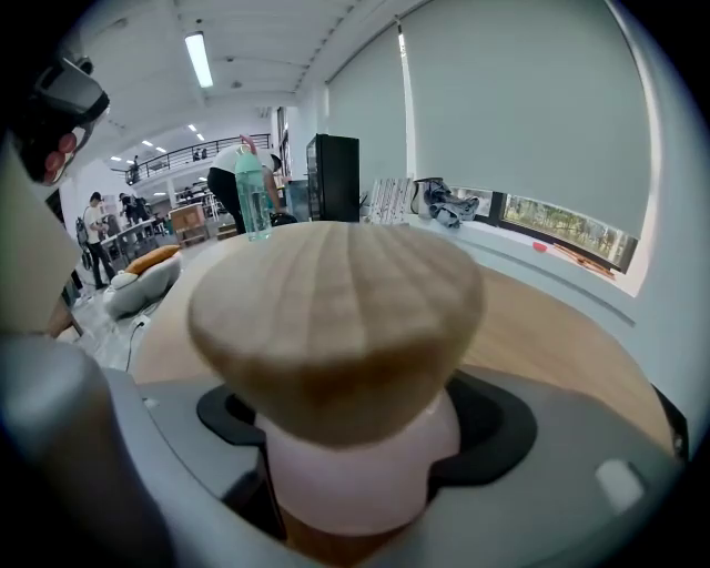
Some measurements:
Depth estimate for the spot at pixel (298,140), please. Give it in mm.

3036 millimeters

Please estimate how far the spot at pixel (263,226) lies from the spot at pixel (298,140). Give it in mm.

4117 millimeters

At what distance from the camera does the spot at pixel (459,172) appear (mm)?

1011 millimeters

